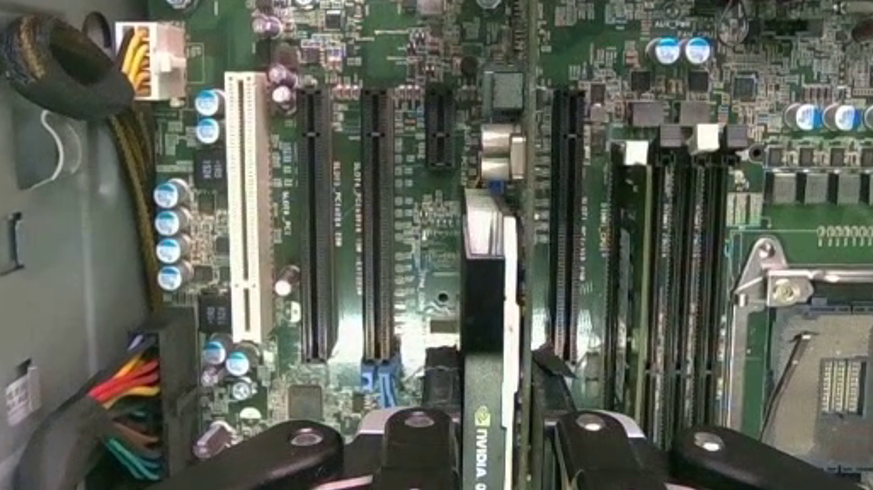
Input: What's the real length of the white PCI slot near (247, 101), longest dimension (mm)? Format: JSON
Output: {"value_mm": 85}
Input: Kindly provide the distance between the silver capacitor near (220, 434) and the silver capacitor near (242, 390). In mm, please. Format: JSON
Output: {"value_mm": 17}
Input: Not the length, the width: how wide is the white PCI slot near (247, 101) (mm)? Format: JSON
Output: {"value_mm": 13}
